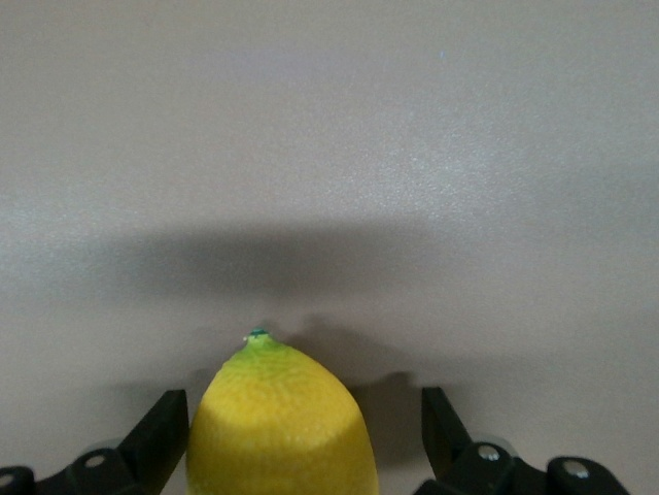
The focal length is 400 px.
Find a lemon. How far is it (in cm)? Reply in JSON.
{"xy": [278, 428], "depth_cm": 11.6}
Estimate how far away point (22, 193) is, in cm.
16.0
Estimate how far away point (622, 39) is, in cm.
14.4
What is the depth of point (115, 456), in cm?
10.6
